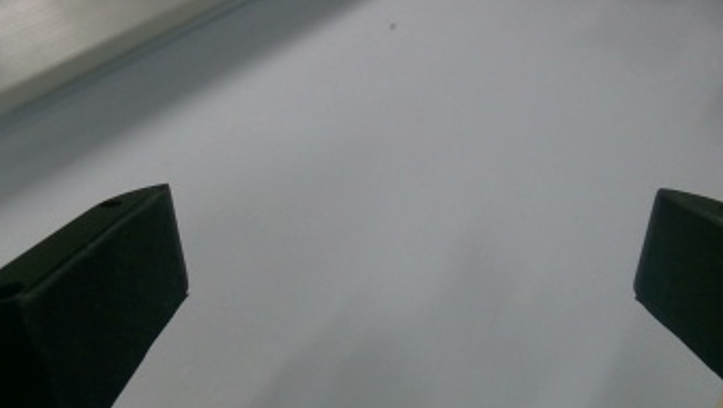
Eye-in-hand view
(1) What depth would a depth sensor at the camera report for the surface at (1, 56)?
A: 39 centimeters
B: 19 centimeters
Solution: B: 19 centimeters
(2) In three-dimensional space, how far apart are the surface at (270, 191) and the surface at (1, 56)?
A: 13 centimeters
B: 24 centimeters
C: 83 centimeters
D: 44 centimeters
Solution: A: 13 centimeters
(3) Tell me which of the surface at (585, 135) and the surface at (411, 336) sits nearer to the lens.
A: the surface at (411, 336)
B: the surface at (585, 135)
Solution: A: the surface at (411, 336)
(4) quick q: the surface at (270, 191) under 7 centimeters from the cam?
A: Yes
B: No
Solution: B: No
